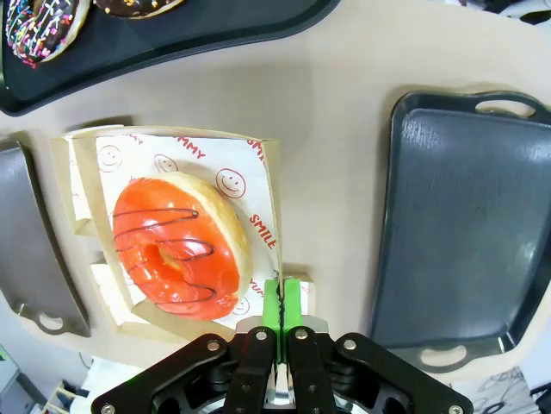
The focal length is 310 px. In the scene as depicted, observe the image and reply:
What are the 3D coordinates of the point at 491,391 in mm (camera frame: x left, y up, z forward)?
(-1659, -1388, 1765)

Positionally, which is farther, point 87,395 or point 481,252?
point 87,395

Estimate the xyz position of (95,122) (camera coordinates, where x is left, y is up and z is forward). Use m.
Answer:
(0.229, 0.114, 0.331)

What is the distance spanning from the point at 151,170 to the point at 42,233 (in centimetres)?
42.8

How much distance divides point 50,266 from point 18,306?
25.9 centimetres

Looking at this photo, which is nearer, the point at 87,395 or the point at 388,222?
the point at 388,222

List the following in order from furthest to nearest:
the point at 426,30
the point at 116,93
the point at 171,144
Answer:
the point at 116,93 > the point at 426,30 > the point at 171,144

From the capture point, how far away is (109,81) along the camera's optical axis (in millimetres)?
307

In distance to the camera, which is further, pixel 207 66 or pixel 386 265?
pixel 386 265

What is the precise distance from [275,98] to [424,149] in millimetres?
166

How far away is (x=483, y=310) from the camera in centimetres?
38.8

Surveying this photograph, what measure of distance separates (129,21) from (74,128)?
0.157m

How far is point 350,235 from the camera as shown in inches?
14.25

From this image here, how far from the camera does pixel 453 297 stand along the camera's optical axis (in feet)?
1.252

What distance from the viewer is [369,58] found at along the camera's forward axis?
0.275 metres

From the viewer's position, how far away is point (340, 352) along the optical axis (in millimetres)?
92

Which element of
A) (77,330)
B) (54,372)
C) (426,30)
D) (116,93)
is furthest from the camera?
(54,372)

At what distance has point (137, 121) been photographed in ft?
1.071

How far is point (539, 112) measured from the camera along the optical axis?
9.91 inches

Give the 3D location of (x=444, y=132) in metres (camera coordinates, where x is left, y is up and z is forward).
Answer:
(-0.176, 0.087, 0.295)

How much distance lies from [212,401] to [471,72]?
1.169 feet

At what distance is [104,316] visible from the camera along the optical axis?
486 millimetres

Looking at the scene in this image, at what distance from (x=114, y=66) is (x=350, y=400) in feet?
1.230
